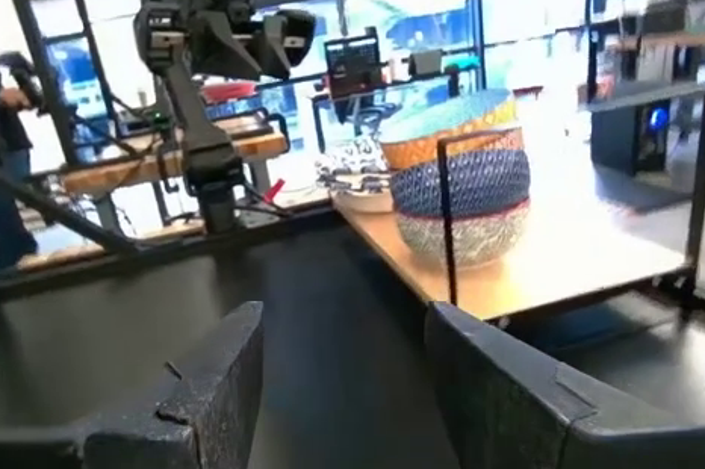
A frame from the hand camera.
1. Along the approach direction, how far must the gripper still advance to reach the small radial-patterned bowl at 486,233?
0.295 meters
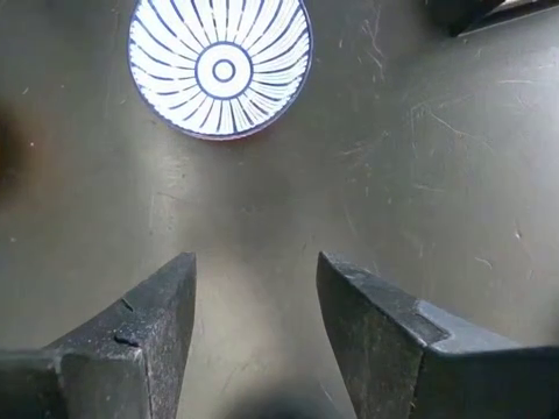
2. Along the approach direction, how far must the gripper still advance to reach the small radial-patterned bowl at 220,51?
0.217 meters
